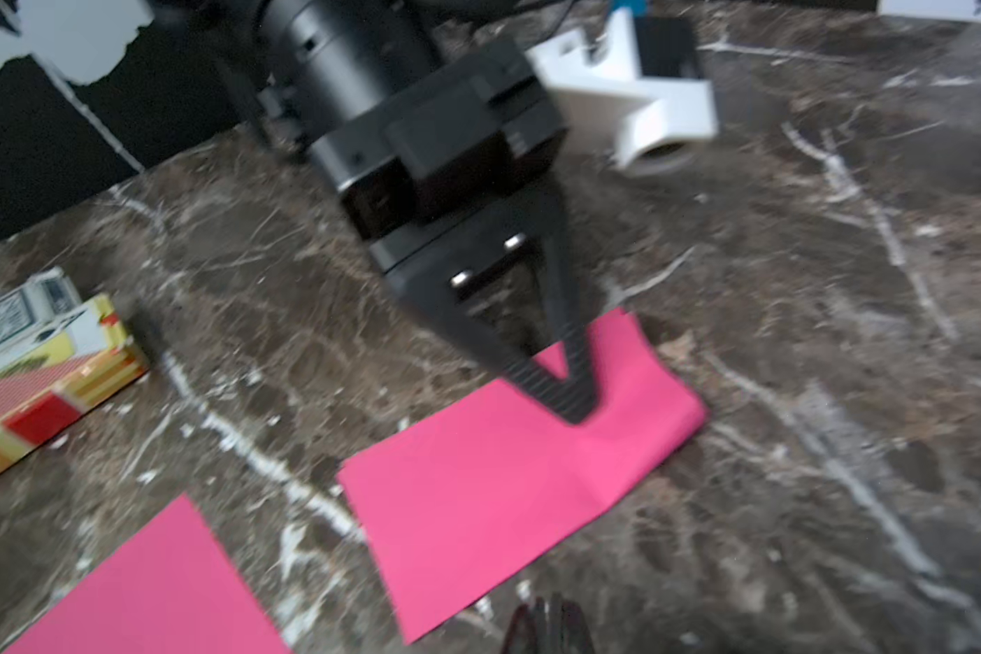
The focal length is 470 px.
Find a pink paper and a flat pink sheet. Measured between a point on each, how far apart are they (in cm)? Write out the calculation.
Pink paper: pixel (513, 486), depth ≈ 16.9 cm
Flat pink sheet: pixel (115, 644), depth ≈ 16.4 cm
Offset in the image plane ≈ 14.8 cm
Depth offset = 16.9 - 16.4 = 0.5 cm
Total distance = sqrt(offset in the image plane^2 + depth offset^2) = sqrt(14.8^2 + 0.5^2) = 14.8 cm
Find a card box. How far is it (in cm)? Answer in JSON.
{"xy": [0, 397], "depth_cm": 23.5}
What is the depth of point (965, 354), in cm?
17.1
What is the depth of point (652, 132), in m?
0.17
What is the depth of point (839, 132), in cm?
27.2
